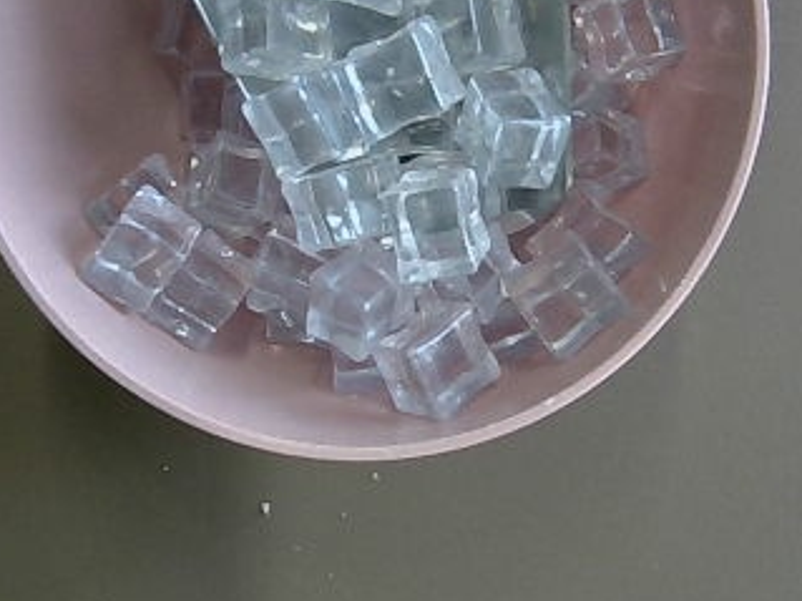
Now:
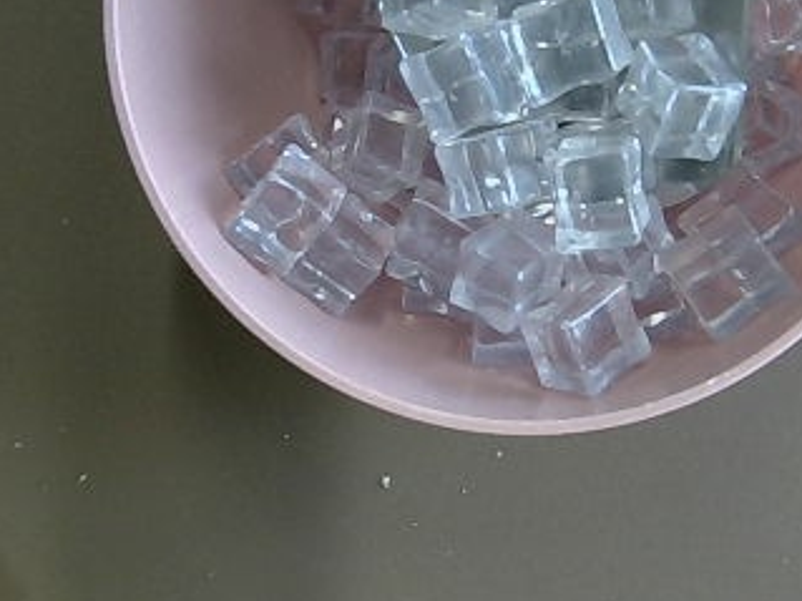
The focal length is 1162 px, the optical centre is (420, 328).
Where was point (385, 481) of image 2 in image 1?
[266, 508]
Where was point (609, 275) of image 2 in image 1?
[457, 301]
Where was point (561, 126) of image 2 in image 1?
[404, 160]
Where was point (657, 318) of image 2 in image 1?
[512, 340]
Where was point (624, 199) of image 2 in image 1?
[460, 230]
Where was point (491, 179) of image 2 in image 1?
[332, 216]
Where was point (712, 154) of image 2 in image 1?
[546, 183]
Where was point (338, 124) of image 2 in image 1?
[194, 163]
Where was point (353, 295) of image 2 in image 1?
[214, 329]
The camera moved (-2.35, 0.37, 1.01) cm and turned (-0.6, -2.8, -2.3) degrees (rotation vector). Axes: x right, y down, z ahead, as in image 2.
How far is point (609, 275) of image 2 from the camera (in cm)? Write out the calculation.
Match in image 1: (457, 301)
Lens distortion: small
Without the rotation = (457, 301) rotated by (0.6, 2.8, 2.3) degrees = (515, 291)
Shift in x = 515 - 609 = -94 px
Pixels from centre = 515 - 420 = 95 px
Depth = (focal length * move right - pixels from centre * move ahead) / shift = (1162 * (-2.35) - 95 * 1.01) / (-94) = (-2730.7 - 95.95) / (-94) = -2826.65 / (-94) = 30.1 cm
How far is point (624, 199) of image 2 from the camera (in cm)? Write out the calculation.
Match in image 1: (460, 230)
Lens distortion: small
Without the rotation = (460, 230) rotated by (0.6, 2.8, 2.3) degrees = (521, 220)
Shift in x = 521 - 624 = -103 px
Pixels from centre = 521 - 420 = 101 px
Depth = (focal length * move right - pixels from centre * move ahead) / shift = (1162 * (-2.35) - 101 * 1.01) / (-103) = (-2730.7 - 102.01) / (-103) = -2832.71 / (-103) = 27.5 cm
